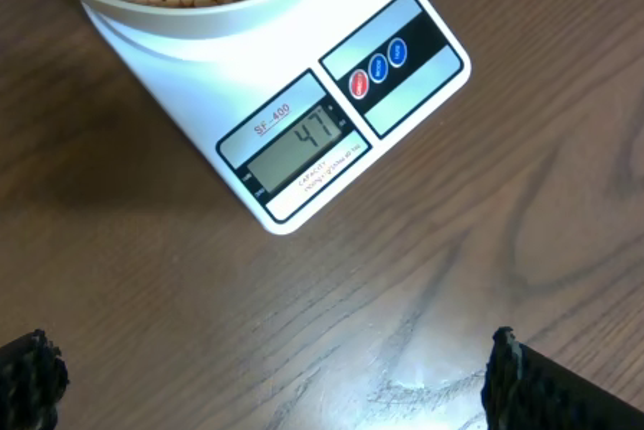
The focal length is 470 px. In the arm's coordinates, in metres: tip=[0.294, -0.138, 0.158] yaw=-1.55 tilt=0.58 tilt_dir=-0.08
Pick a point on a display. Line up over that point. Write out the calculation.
Display: at (305, 141)
Going straight down, the gripper lands at: (257, 299)
Error right in the image ≈ 0.025 m
Error up in the image ≈ 0.085 m
Image right, in the arm's axes = (cos(yaw), sin(yaw)) = (cos(-1.55), sin(-1.55)) = (0.021, -1.000)
Image up, in the arm's axes = (-sin(yaw), cos(yaw)) = (1.000, 0.021)
Move = error right × image right + error up × image up = 0.025 × (0.021, -1.000) + 0.085 × (1.000, 0.021) = (0.086, -0.023) m
New position = tip + move = (0.294, -0.138) + (0.086, -0.023) = (0.380, -0.161) m
Length of the move = √(0.086² + (-0.023)²) = 0.089 m
Lined up already (within 0.02 m)? 0.089 ≥ 0.02, so no
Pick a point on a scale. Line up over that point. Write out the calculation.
Scale: at (295, 95)
Going straight down, the gripper lands at: (257, 299)
Error right in the image ≈ 0.018 m
Error up in the image ≈ 0.109 m
Image right, in the arm's axes = (cos(yaw), sin(yaw)) = (cos(-1.55), sin(-1.55)) = (0.021, -1.000)
Image up, in the arm's axes = (-sin(yaw), cos(yaw)) = (1.000, 0.021)
Move = error right × image right + error up × image up = 0.018 × (0.021, -1.000) + 0.109 × (1.000, 0.021) = (0.109, -0.016) m
New position = tip + move = (0.294, -0.138) + (0.109, -0.016) = (0.403, -0.154) m
Length of the move = √(0.109² + (-0.016)²) = 0.110 m
Lined up already (within 0.02 m)? 0.110 ≥ 0.02, so no
